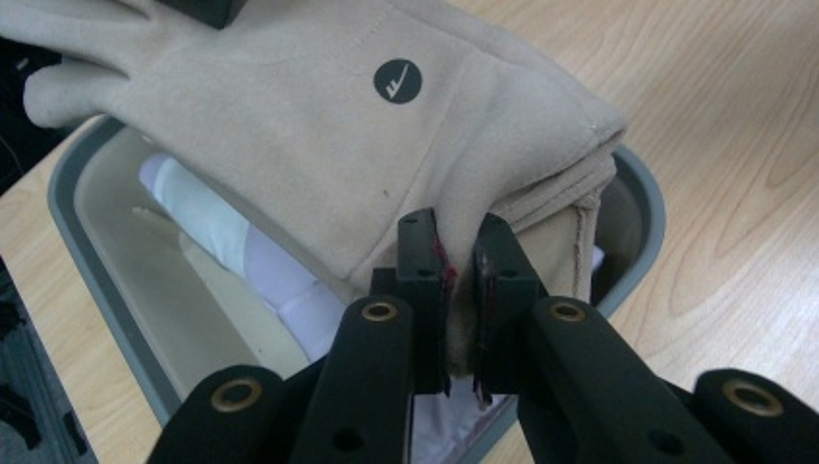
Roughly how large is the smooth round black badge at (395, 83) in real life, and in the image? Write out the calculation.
Actual span ≈ 1.5 cm
Edges: (382, 97), (414, 65)
Span in the image = √((414 - 382)² + (97 - 65)²) = 45 px
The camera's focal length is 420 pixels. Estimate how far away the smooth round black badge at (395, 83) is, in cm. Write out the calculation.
Depth = focal length × actual span / span in the image = 420 × 1.5 / 45 = 14.0 cm
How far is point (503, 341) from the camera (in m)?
0.08
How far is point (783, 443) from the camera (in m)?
0.05
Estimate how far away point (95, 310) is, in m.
0.31
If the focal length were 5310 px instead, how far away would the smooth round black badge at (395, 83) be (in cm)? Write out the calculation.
Depth = focal length × actual span / span in the image = 5310 × 1.5 / 45 = 177.0 cm
